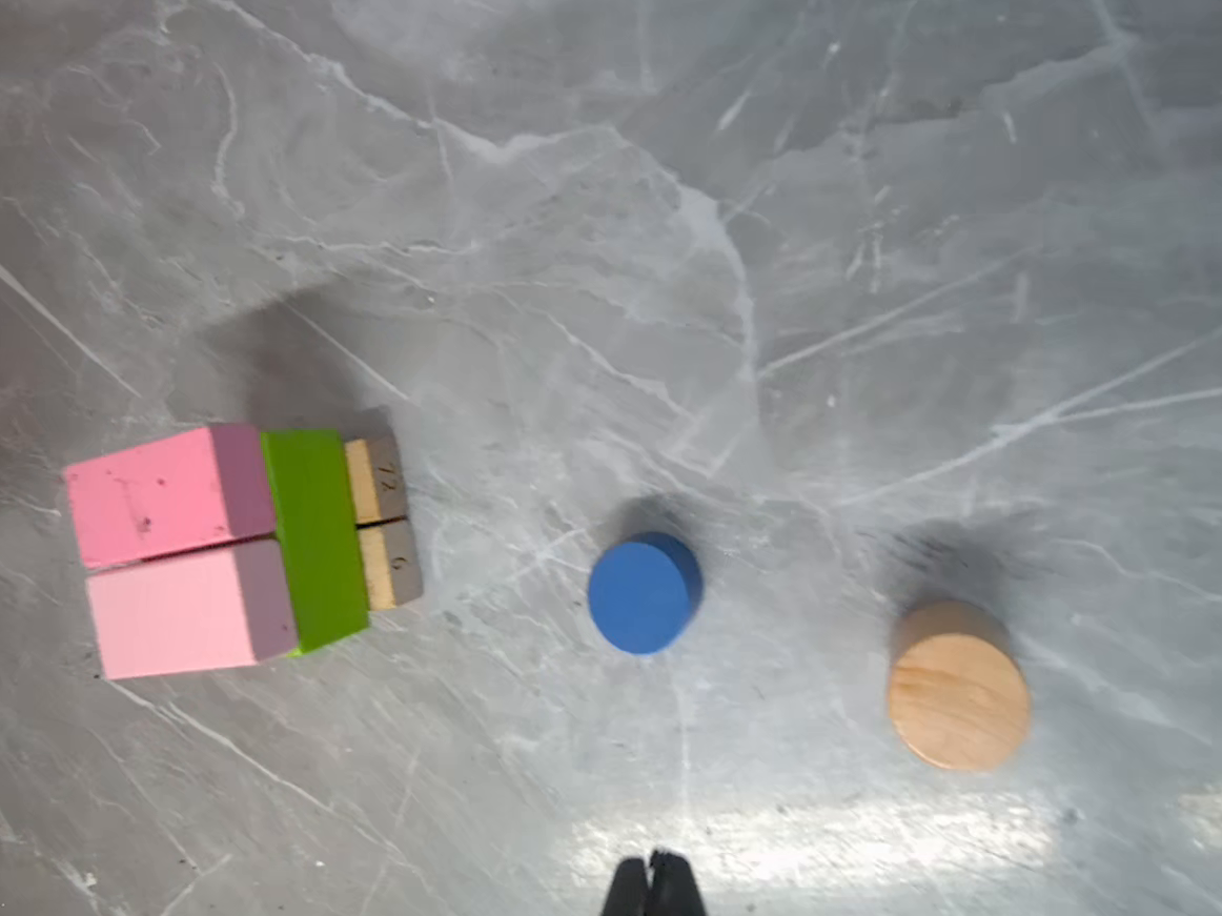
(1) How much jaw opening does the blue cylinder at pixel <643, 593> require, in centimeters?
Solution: Approx. 3.3 centimetres
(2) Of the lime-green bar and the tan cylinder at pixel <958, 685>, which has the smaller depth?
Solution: The tan cylinder
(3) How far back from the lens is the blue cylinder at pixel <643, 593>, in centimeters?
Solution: Approx. 19.4 centimetres
